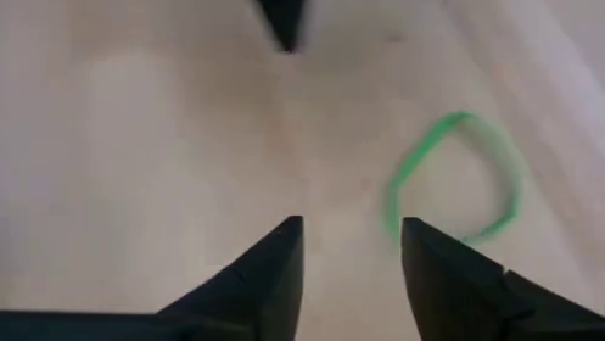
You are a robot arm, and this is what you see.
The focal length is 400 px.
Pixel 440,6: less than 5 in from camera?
Nope

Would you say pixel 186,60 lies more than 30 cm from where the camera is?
Nope

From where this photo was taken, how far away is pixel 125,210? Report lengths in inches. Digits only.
7.3

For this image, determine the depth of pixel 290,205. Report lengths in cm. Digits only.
17.7

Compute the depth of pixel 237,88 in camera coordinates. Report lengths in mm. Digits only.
198

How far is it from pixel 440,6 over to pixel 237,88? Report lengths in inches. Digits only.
4.4

